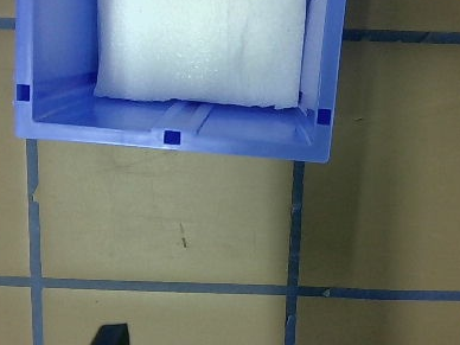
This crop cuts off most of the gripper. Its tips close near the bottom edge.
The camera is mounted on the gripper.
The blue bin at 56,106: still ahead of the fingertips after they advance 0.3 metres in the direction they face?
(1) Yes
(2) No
2
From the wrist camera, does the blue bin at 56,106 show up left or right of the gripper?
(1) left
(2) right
1
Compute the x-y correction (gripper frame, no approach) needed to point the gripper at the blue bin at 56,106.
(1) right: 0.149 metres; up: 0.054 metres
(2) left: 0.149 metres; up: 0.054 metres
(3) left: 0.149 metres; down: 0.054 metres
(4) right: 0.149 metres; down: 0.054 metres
2
